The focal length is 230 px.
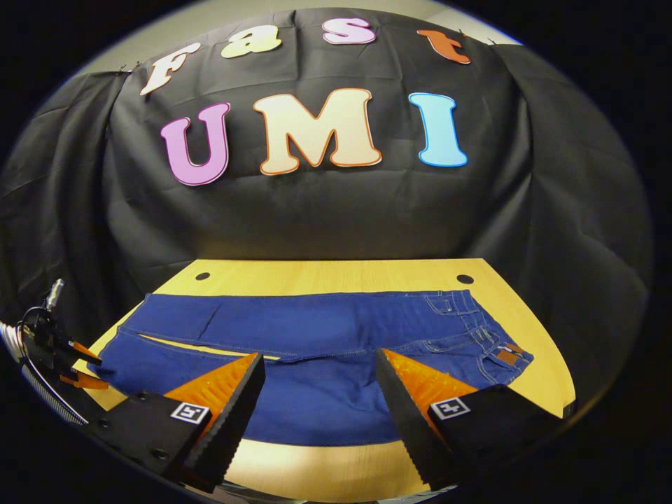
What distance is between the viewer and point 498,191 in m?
0.64

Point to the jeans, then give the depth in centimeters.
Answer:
(320,329), 43.7 centimeters

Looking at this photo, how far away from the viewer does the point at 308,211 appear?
28.08 inches

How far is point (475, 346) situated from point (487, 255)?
55.9 centimetres

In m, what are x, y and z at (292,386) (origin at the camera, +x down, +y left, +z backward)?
(0.246, 0.066, -0.298)

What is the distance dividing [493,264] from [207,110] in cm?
125.4

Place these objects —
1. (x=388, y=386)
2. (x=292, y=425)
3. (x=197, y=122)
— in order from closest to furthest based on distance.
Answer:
(x=388, y=386)
(x=292, y=425)
(x=197, y=122)

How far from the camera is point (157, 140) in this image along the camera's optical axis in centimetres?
54.7

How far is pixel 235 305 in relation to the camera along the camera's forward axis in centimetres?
51.7

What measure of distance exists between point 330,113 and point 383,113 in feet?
0.55

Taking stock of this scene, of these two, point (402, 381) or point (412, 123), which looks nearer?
point (402, 381)

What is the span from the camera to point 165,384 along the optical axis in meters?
0.25

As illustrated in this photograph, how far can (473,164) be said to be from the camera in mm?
611

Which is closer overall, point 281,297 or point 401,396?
point 401,396

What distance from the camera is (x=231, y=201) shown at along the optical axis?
0.69 m

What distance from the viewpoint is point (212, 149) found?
0.59 m

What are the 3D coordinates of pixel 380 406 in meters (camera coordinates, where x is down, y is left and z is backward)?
(0.262, -0.073, -0.259)

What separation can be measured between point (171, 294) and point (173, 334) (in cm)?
22.6
